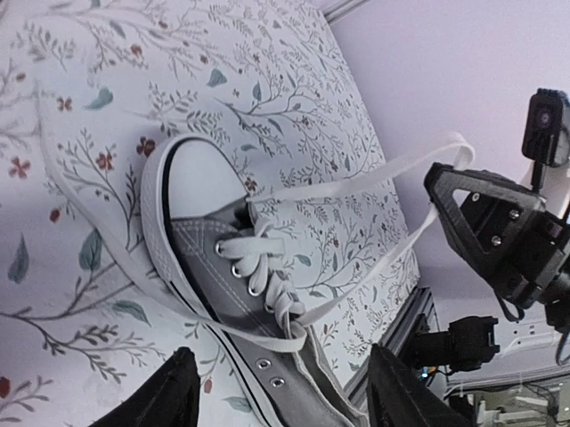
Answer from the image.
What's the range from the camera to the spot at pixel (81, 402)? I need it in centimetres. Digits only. 11.7
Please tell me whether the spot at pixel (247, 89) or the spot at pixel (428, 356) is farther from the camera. spot at pixel (428, 356)
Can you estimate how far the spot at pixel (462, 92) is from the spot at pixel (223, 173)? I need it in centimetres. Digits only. 59.5
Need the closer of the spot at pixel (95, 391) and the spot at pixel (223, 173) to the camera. spot at pixel (95, 391)
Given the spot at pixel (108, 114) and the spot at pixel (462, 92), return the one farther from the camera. spot at pixel (462, 92)
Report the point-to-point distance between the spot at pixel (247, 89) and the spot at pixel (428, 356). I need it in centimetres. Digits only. 48.8
